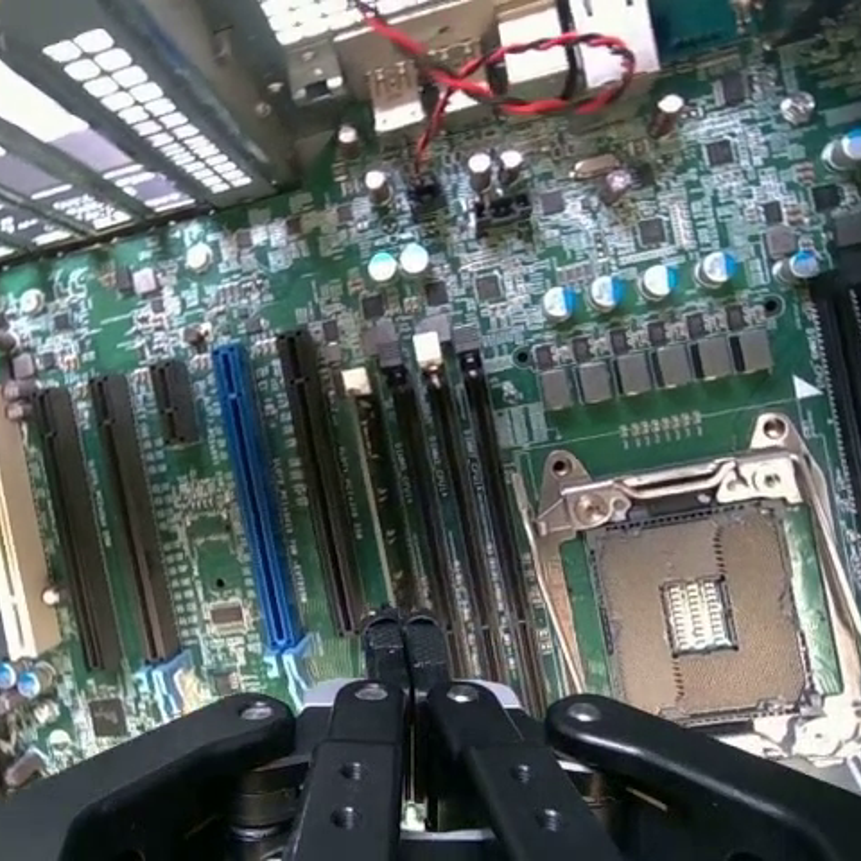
The motherboard at (616, 269) is the target; the vertical direction the empty processor socket needs to travel in the image is up.
Centring the empty processor socket horizontally in the photo means moving it to the left.
To be in the horizontal centre of the wrist-camera image, the motherboard at (616, 269) would need to be nudged to the left.
